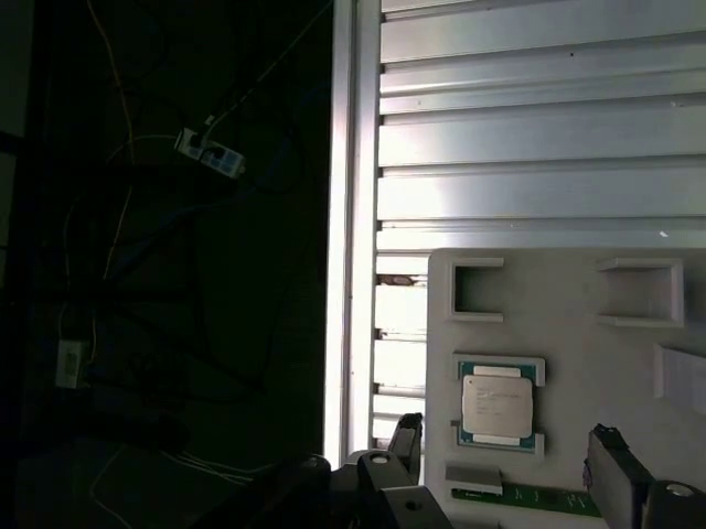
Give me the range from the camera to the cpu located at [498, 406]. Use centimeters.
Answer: Looks like 27.5 cm.
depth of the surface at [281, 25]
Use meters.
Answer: It's about 1.168 m away.
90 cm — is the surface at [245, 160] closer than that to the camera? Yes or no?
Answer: No.
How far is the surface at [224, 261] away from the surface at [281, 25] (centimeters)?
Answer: It's about 65.5 cm.
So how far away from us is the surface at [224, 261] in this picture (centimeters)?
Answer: 118.0 cm, roughly.
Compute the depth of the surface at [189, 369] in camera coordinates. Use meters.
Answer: That's 1.189 m.
